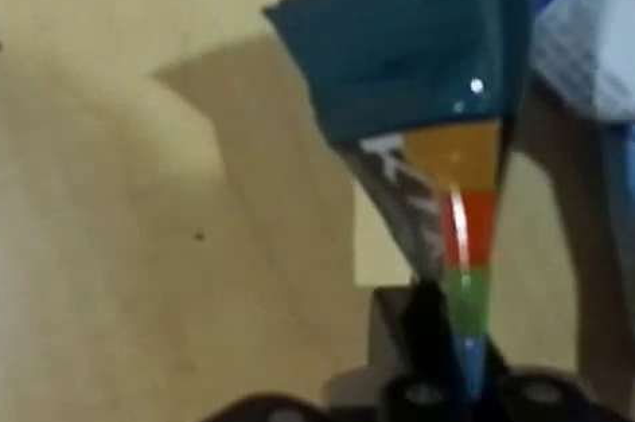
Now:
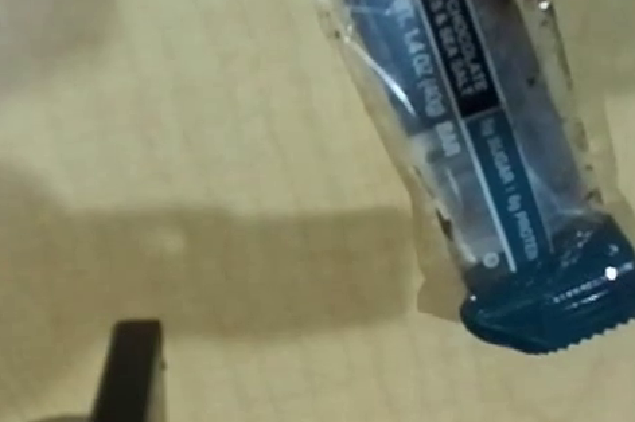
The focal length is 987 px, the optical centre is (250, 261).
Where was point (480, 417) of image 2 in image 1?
out of view
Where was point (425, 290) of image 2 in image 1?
out of view
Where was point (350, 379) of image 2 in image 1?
out of view
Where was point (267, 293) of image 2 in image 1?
out of view
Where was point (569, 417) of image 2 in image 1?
out of view
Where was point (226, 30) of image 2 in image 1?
out of view
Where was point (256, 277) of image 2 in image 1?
out of view
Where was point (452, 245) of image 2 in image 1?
out of view
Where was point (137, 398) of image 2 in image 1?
on the gripper
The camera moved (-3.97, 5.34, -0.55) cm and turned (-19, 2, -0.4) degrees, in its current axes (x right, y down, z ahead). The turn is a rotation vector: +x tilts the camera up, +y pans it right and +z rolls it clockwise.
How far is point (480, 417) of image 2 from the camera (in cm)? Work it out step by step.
Same point in image 1: out of view, so can't triangulate
Estimated depth ≈ 27.2 cm
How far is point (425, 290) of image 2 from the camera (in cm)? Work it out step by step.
Same point in image 1: out of view, so can't triangulate
Estimated depth ≈ 25.4 cm
